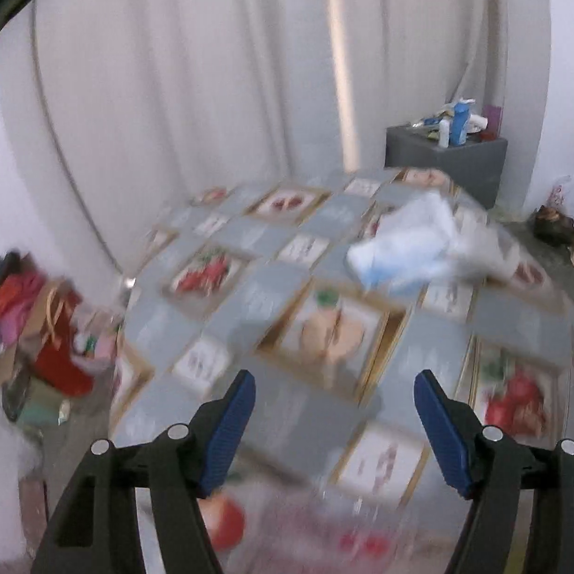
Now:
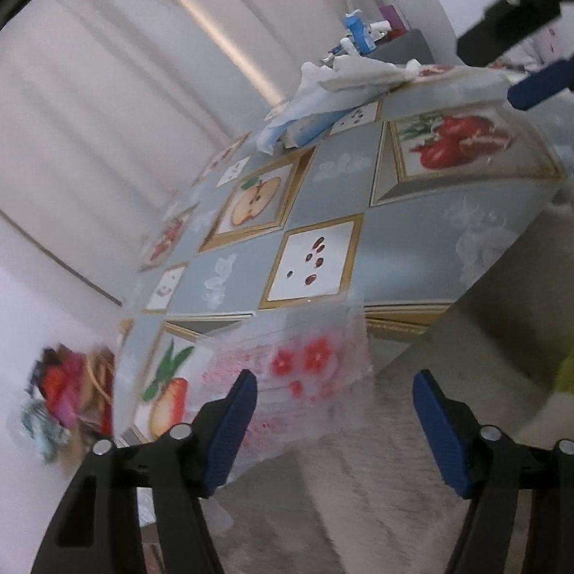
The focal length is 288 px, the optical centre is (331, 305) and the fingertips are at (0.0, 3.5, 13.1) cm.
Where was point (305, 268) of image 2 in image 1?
[377, 468]
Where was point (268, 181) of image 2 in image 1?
[350, 321]
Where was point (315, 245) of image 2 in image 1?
[389, 449]
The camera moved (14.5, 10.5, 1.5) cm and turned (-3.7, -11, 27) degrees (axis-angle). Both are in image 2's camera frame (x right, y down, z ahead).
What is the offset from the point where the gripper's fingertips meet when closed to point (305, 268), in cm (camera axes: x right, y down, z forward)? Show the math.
Same point in image 1: (377, 468)
Lens distortion: too large to triangulate
Depth: about 18.1 cm
Right of the camera = (x - centre x) * depth / focal length = (305 - 331) * 18.1 / 288 = -1.6 cm
Down from the camera = (y - centre y) * depth / focal length = (268 - 305) * 18.1 / 288 = -2.3 cm
From the fingertips = (right, down, depth) - fingertips = (-1.6, -2.3, 18.1) - (0.0, 3.5, 13.1) = (-1.6, -5.8, 5.0) cm
Would closing now pinch that exact spot? no
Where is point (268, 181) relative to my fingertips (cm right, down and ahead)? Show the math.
Same point in image 1: (350, 321)
Lens distortion: significant, but it mostly cancels in the depth
Without the rotation = (350, 321) rotated by (3.7, 11, -27) degrees = (406, 279)
Shift in x = 406 - 268 = 138 px
Pixels from centre = 406 - 331 = 75 px
Depth = (focal length * move right - pixels from centre * move ahead) / shift = (288 * 14.5 - 75 * 1.5) / 138 = (4176 - 112.5) / 138 = 4063.5 / 138 = 29.4 cm
Right of the camera: about -7.0 cm
Down from the camera: about -13.9 cm
From the fingertips = (right, down, depth) - fingertips = (-7.0, -13.9, 29.4) - (0.0, 3.5, 13.1) = (-7.0, -17.4, 16.3) cm
Would closing now pinch that exact spot? no
